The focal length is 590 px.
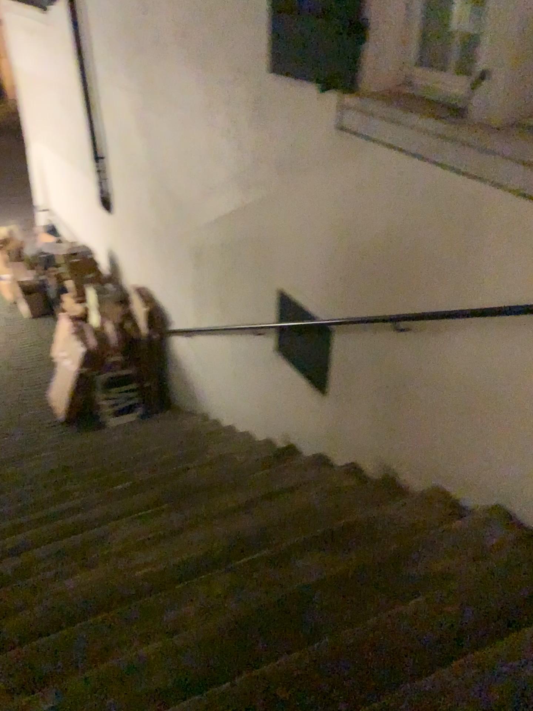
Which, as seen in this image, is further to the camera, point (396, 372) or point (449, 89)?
point (396, 372)

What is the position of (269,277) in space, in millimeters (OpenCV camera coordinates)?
(24, -421, 3537)

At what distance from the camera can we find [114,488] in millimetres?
3830

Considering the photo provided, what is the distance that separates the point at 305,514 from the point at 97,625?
1.07m

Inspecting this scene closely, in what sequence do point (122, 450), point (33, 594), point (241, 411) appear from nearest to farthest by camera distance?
point (33, 594) → point (241, 411) → point (122, 450)

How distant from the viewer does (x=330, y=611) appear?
1.99 m

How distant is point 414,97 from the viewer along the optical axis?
2.45 meters

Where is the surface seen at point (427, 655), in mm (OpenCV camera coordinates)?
(448, 849, 1625)

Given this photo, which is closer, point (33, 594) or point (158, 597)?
point (158, 597)

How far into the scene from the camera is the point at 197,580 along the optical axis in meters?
2.31

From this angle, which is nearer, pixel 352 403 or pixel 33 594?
pixel 33 594

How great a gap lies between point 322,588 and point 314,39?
2234 mm

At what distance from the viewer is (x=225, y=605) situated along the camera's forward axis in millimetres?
2072

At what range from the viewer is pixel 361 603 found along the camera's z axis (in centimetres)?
201

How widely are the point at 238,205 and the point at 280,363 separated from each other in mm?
1011

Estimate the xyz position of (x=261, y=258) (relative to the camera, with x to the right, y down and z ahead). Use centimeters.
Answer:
(-3, -54, 355)

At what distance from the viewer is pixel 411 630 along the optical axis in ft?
5.83

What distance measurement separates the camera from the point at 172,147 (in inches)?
168

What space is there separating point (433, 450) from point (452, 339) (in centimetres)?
56

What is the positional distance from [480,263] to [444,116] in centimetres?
61

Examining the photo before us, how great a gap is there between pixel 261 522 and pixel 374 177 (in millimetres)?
1663

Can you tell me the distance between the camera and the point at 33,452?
4938mm

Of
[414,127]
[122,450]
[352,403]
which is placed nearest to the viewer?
[414,127]
